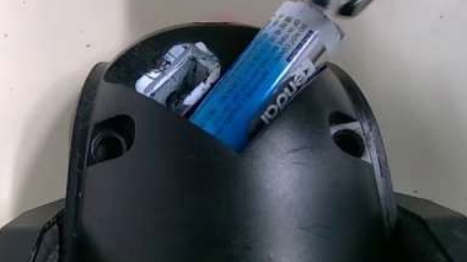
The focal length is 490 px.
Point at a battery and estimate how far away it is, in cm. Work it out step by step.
Position in the image: (285, 57)
Edge pixels: (216, 138), (322, 12)
Apparent span = √((322 − 216)² + (138 − 12)²) = 165 px
True span ≈ 3.1 cm
Distance = focal length × true span / apparent span = 490 × 3.1 / 165 = 9.2 cm
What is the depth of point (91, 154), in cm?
8.5
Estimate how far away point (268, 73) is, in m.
0.09
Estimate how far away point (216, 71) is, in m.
0.09
